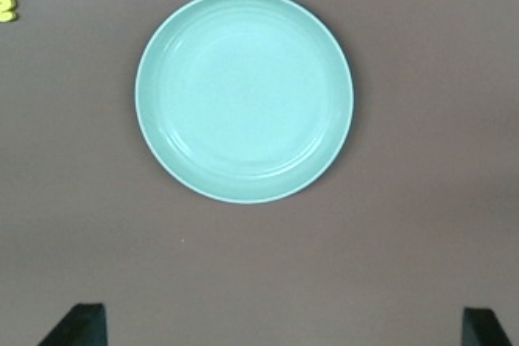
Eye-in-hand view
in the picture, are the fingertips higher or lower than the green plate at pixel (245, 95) The fingertips are lower in the picture.
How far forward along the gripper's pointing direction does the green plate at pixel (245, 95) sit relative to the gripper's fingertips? The green plate at pixel (245, 95) is 40.8 centimeters ahead.
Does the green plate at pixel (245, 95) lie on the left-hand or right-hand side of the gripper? Left!
